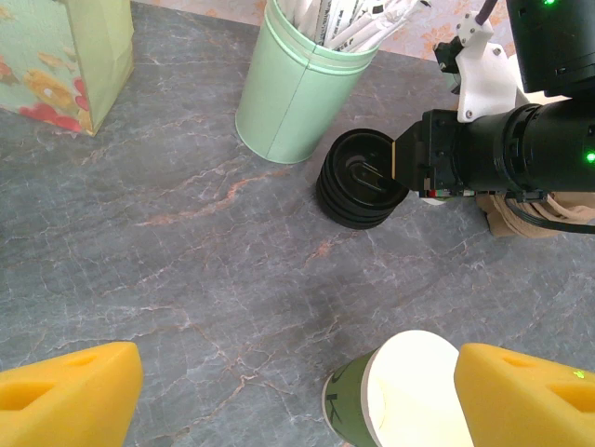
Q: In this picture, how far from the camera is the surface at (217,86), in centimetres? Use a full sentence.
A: The camera is separated from the surface at (217,86) by 44.3 cm.
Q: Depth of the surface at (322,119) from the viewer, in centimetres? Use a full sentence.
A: The surface at (322,119) is at a depth of 36.7 cm.
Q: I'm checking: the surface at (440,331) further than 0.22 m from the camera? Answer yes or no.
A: yes
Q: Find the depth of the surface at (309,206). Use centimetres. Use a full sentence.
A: The surface at (309,206) sits 40.8 cm from the camera.
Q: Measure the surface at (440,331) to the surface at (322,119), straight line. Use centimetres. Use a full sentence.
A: The direct distance between the surface at (440,331) and the surface at (322,119) works out to 25.5 cm.
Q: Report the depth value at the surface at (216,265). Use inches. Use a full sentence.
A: The camera is separated from the surface at (216,265) by 13.5 in.
